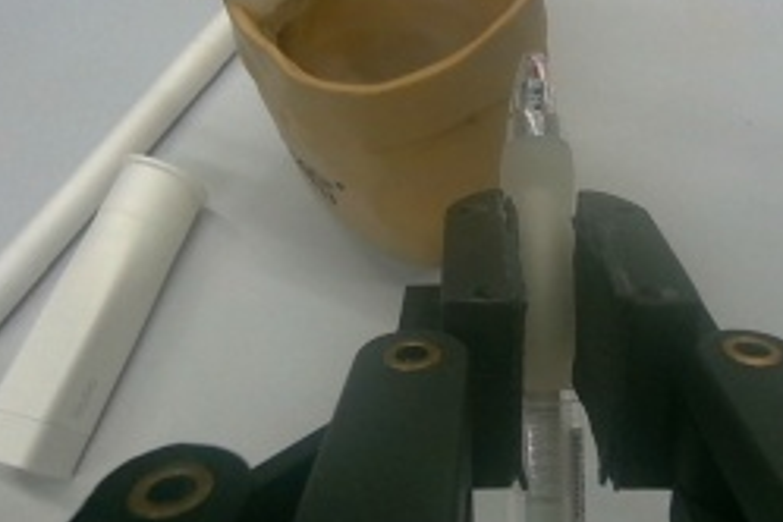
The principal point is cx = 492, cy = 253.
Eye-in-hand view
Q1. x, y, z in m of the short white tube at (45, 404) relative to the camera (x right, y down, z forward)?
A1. -0.113, 0.038, 0.172

